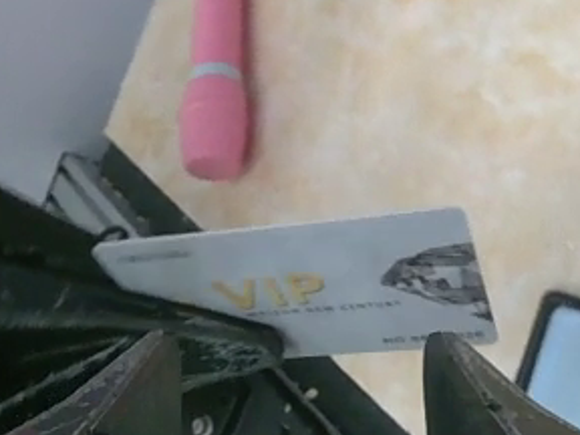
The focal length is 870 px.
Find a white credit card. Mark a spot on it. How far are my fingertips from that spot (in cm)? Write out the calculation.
Where the fingertips would meet: pixel (301, 350), depth ≈ 14.9 cm
White credit card: pixel (369, 282), depth ≈ 20.0 cm
Ahead = object depth - fingertip depth = 20.0 - 14.9 = 5.1 cm
Right of the fingertips ≈ 1.4 cm
Down from the fingertips ≈ -0.8 cm
Straight-line distance = √(ahead² + right² + down²) = √(5.1² + 1.4² + (-0.8)²) = 5.3 cm
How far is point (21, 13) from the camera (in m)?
0.74
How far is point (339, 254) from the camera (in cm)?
19.5
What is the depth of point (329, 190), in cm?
49.2
